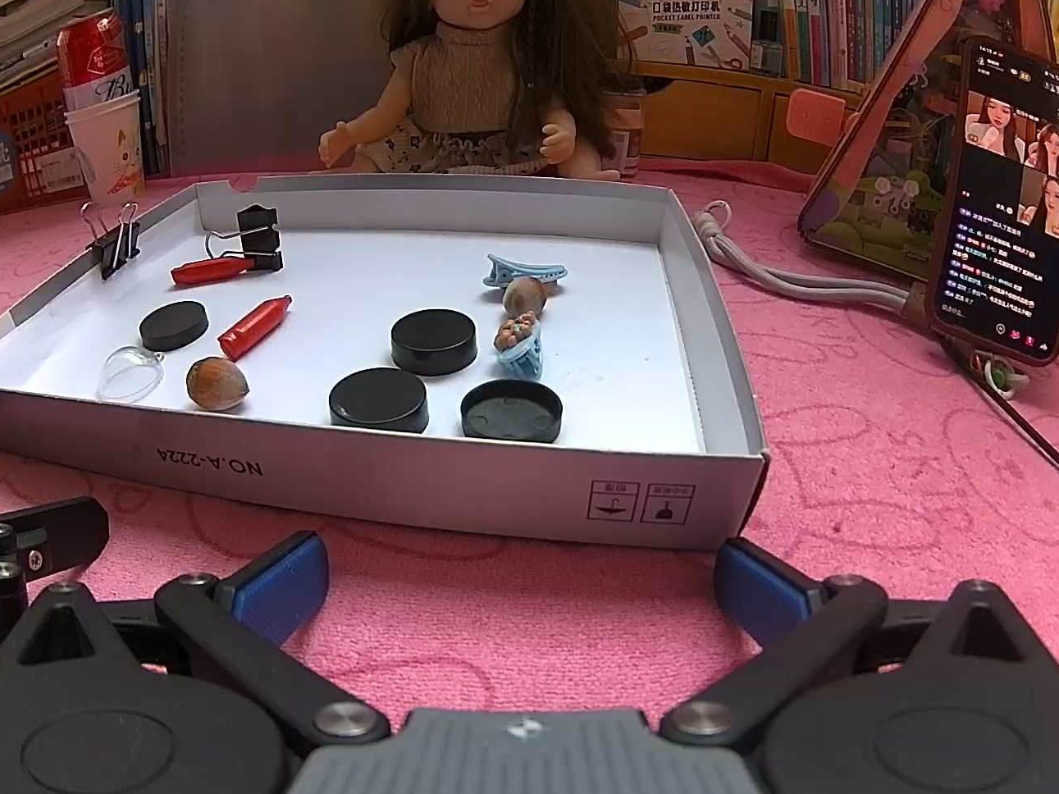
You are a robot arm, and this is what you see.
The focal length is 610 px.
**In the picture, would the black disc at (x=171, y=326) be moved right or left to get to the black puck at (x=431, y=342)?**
right

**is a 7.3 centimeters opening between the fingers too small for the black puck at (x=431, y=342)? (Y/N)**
N

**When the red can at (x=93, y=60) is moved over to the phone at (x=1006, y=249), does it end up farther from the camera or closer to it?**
closer

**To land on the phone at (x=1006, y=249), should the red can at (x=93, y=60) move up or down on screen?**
down

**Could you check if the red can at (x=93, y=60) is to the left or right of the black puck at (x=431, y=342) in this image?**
left

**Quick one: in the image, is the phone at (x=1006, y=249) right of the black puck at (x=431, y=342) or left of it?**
right

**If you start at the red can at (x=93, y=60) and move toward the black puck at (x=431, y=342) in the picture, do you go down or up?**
down

